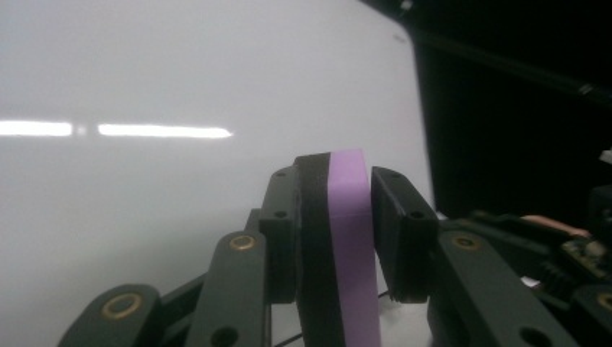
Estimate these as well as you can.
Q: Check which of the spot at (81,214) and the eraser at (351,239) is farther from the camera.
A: the spot at (81,214)
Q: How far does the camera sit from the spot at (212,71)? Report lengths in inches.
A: 7.9 in
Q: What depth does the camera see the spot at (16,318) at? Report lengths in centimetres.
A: 12.6 cm
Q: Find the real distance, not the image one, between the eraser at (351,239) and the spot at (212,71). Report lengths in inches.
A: 5.8 in
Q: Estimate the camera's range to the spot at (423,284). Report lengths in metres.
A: 0.080 m
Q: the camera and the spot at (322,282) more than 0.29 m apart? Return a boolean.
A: false
